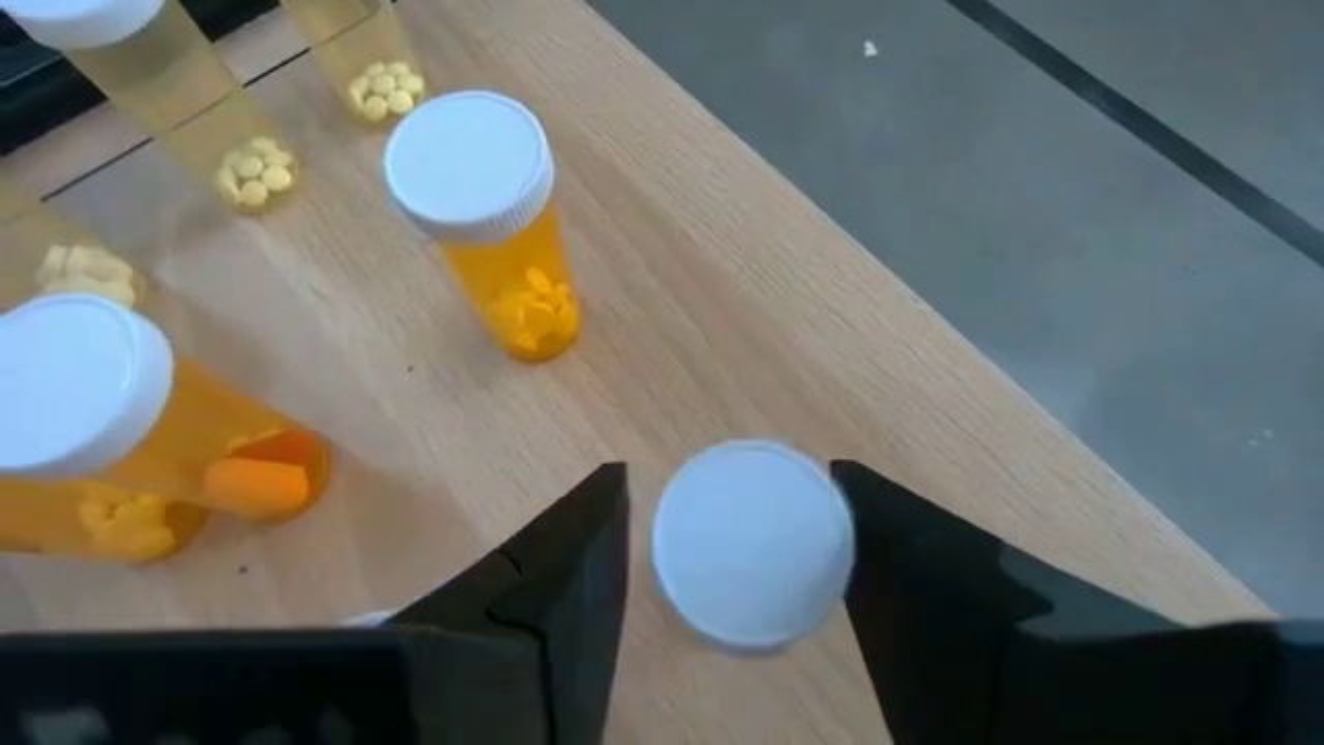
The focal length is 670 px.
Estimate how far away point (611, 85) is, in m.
0.191
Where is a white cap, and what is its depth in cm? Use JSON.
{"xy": [85, 352], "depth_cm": 9.5}
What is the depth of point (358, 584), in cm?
14.2
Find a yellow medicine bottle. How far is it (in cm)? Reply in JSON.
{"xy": [466, 162], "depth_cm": 10.9}
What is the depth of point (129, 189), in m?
0.177
